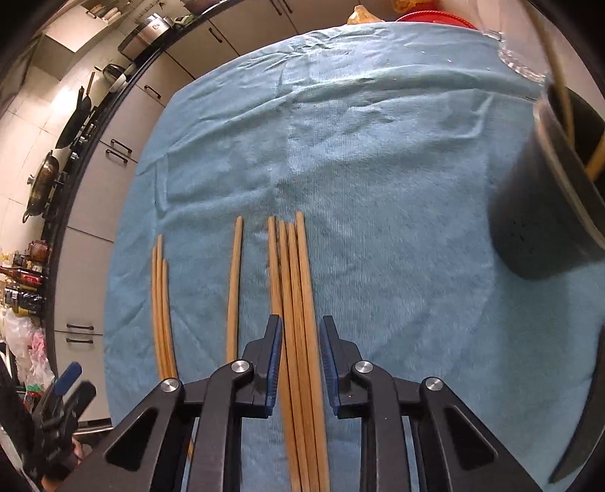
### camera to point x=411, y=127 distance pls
0.15 metres or so.

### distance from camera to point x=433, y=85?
About 0.15 metres from the camera.

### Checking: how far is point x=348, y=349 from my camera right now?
Approximately 0.09 metres.

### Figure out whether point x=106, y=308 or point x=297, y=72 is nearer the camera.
Point x=297, y=72 sits closer.

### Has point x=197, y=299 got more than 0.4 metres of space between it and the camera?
No

